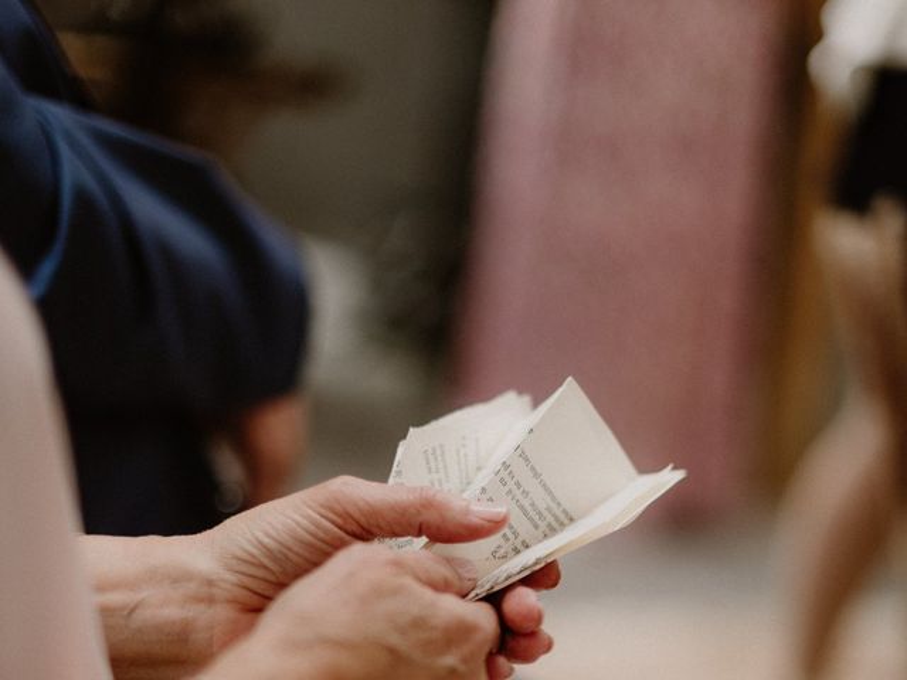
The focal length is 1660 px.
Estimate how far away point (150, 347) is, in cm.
85.4
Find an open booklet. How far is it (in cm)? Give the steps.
Position in the image: (529, 478)
Edge pixels: (393, 475), (679, 480)
Size in the image = √((679 - 393)² + (480 - 475)²) = 286 px
Real size ≈ 11.5 cm
Depth = focal length · real size / size in the image = 1660 · 11.5 / 286 = 66.7 cm
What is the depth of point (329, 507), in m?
0.646
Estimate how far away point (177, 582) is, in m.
0.684
